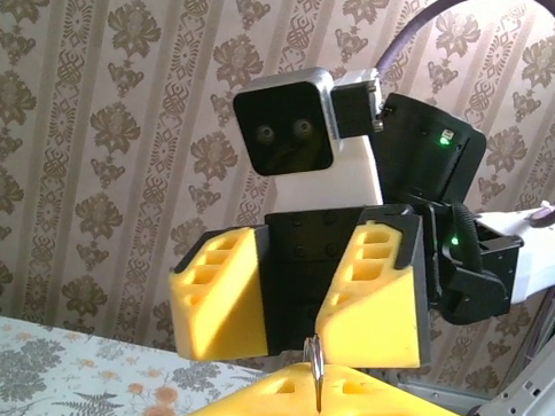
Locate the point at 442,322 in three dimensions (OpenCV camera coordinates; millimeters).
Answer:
(285, 198, 747)

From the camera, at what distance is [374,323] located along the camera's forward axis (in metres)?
0.14

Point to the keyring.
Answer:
(313, 362)

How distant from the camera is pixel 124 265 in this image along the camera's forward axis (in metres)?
0.70

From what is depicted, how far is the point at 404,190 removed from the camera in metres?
0.26

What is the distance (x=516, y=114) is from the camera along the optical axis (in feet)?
2.15

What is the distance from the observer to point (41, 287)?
71.3 centimetres

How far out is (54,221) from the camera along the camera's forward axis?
68.5 centimetres

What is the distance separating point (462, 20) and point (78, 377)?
705mm

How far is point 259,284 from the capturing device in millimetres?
197

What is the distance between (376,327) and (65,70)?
2.051ft

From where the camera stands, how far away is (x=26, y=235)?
2.262 ft

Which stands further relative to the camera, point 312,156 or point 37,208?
point 37,208

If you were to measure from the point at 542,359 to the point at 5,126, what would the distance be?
728 millimetres

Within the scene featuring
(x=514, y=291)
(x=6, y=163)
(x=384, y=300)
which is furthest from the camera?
(x=6, y=163)

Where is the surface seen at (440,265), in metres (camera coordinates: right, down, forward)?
(0.104, 0.037, 0.277)

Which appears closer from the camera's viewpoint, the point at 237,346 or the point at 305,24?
the point at 237,346

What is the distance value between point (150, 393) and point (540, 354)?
0.47 meters
